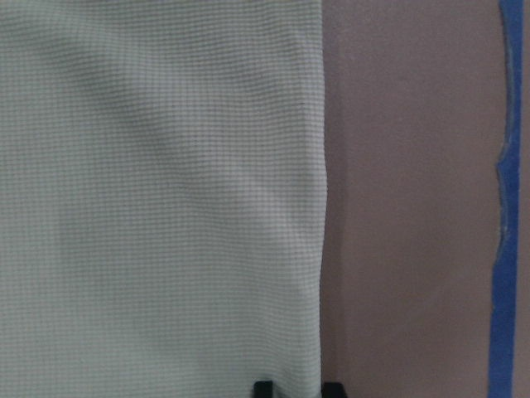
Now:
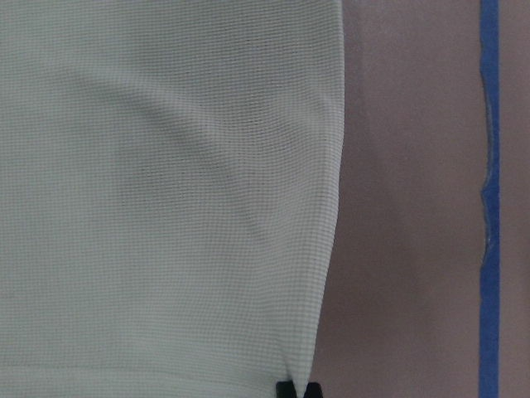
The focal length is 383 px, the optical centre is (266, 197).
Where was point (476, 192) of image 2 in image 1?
[491, 166]
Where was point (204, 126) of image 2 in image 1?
[122, 68]
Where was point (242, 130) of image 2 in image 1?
[177, 75]
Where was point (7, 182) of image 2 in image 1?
out of view
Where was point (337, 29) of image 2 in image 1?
out of view
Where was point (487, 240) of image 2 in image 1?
[503, 228]
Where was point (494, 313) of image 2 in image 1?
[509, 324]
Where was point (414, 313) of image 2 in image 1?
[408, 325]
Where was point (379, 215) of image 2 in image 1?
[365, 196]
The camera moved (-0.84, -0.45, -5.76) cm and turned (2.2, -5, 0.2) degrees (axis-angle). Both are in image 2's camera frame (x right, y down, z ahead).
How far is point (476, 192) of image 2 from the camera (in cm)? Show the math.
Match in image 1: (491, 166)
Lens distortion: small
With the camera's turn undone = (491, 166) rotated by (-2.2, 5, -0.2) degrees = (538, 179)
Shift in x = 538 - 476 = 62 px
Pixels from centre = 538 - 266 = 272 px
Depth = (focal length * move right - pixels from centre * move ahead) / shift = (383 * (-0.84) - 272 * (-5.76)) / 62 = (-321.72 - (-1566.72)) / 62 = 1245 / 62 = 20.1 cm
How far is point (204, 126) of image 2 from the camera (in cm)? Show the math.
Match in image 1: (122, 68)
Lens distortion: small
With the camera's turn undone = (122, 68) rotated by (-2.2, 5, -0.2) degrees = (160, 88)
Shift in x = 160 - 204 = -44 px
Pixels from centre = 160 - 266 = -106 px
Depth = (focal length * move right - pixels from centre * move ahead) / shift = (383 * (-0.84) - (-106) * (-5.76)) / (-44) = (-321.72 - 610.56) / (-44) = -932.28 / (-44) = 21.2 cm
